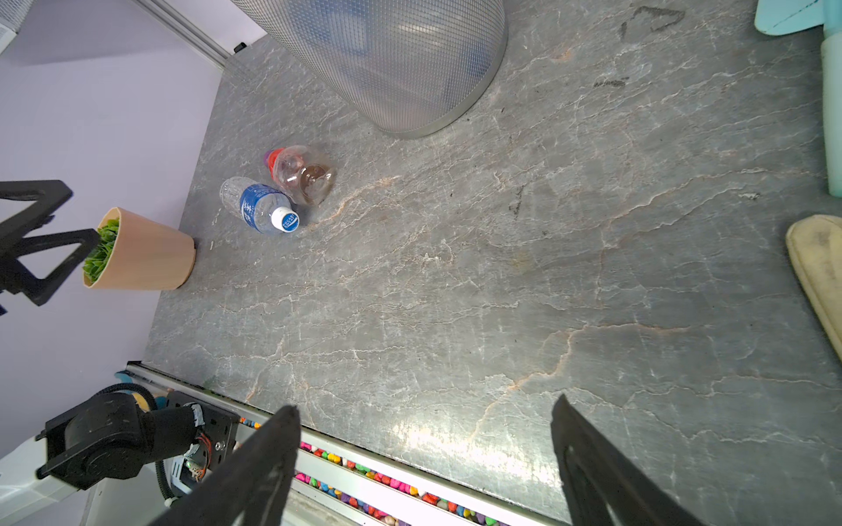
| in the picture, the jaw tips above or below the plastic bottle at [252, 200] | below |
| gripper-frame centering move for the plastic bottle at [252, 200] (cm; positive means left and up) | +24.3, -3.9 |
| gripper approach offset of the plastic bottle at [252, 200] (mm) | 351 |
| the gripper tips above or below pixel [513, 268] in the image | below |
